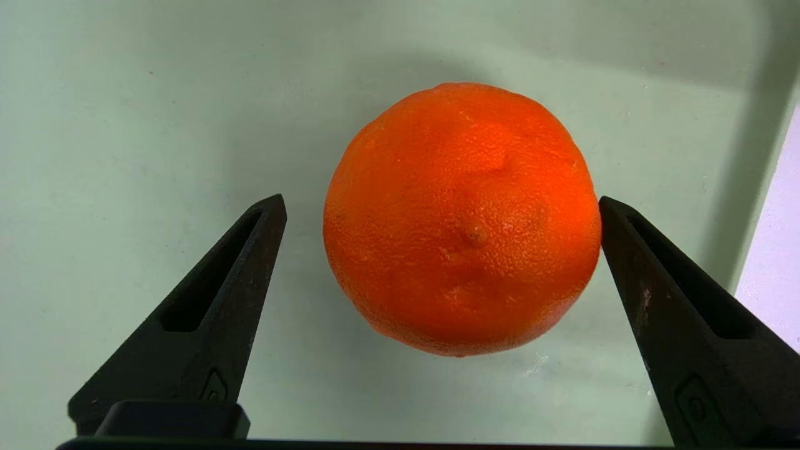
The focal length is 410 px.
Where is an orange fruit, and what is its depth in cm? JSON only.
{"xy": [462, 214], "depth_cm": 8.3}
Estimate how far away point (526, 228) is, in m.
0.083
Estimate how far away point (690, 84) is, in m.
0.146
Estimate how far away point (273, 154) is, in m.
0.157
